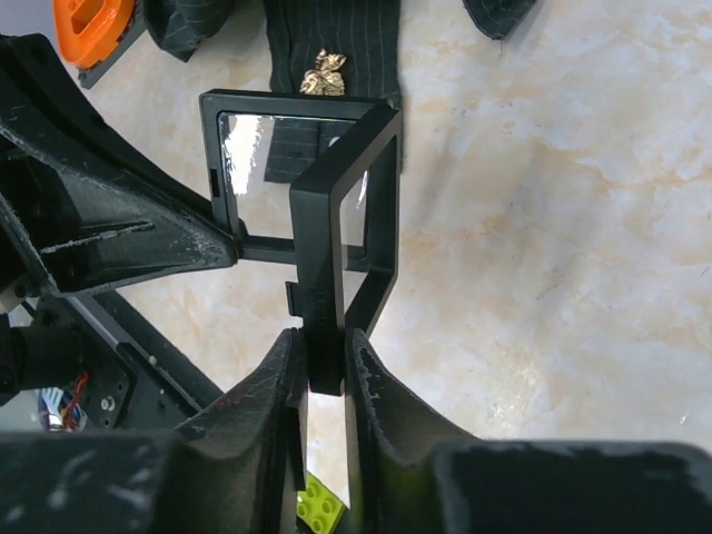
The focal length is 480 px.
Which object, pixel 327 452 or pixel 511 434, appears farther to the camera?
pixel 327 452

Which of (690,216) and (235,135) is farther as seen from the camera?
(690,216)

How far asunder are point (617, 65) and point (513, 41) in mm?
61

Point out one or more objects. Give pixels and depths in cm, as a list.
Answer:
- garment [333,35]: 35.5 cm
- small gold brooch [322,73]: 35.5 cm

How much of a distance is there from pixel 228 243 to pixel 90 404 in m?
0.376

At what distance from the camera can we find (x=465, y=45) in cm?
30.6

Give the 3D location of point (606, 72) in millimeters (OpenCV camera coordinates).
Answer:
(135, -104, 262)

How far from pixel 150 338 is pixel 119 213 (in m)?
0.291

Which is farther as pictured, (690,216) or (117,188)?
(690,216)

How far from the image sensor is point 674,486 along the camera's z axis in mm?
32

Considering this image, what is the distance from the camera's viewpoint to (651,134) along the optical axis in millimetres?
249

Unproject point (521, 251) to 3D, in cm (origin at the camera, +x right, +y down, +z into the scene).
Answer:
(9.4, -0.8, 27.7)

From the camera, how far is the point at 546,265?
27.0 cm

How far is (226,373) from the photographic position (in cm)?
39.0

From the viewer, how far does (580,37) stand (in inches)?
10.66

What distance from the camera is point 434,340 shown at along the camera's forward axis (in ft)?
0.983

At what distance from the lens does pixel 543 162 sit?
0.904ft

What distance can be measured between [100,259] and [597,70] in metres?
0.271
